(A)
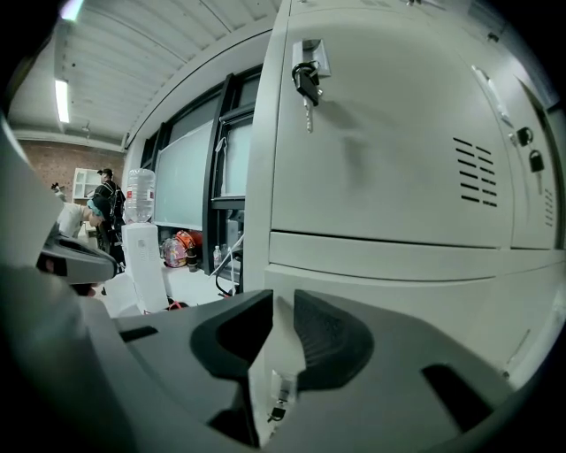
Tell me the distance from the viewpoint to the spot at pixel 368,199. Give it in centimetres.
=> roughly 9.1 centimeters
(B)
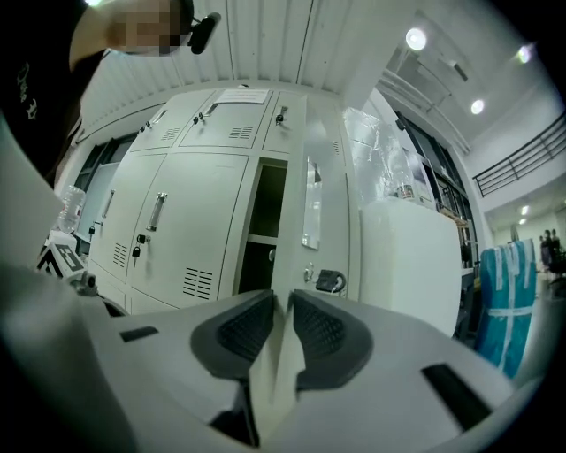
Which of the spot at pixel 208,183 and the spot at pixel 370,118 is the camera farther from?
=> the spot at pixel 370,118
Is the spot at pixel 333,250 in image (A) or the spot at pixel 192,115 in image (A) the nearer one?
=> the spot at pixel 333,250 in image (A)
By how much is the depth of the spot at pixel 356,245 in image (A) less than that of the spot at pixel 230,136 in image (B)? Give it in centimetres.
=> 26.8 centimeters
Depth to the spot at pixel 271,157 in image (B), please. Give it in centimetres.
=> roughly 35.4 centimeters
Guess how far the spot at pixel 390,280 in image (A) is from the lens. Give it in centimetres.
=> roughly 8.7 centimeters
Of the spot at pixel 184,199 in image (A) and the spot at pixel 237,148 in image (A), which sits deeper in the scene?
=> the spot at pixel 184,199 in image (A)
